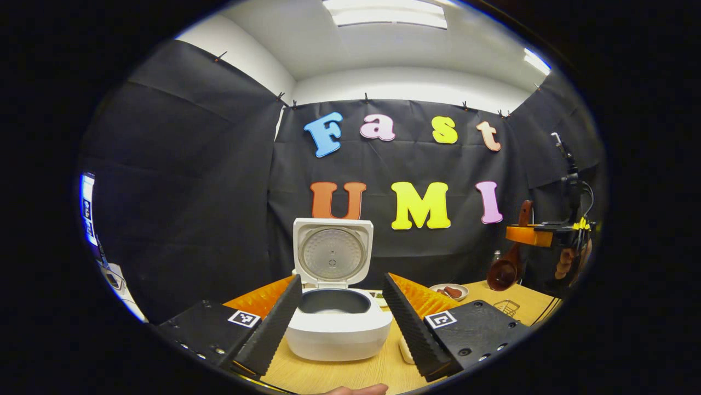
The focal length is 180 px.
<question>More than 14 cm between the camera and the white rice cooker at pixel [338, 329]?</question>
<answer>yes</answer>
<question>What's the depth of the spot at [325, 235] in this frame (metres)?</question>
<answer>From the viewpoint of this photo, the spot at [325, 235] is 0.481 m away.</answer>
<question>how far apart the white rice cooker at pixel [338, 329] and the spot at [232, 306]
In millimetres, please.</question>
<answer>As the crow flies, the white rice cooker at pixel [338, 329] to the spot at [232, 306] is 246 mm.</answer>
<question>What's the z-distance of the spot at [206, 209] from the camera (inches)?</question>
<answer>The depth of the spot at [206, 209] is 23.5 in.</answer>
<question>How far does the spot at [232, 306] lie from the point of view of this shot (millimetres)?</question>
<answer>Measured from the camera, the spot at [232, 306] is 72 mm away.</answer>
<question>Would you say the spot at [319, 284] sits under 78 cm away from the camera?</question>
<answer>yes</answer>
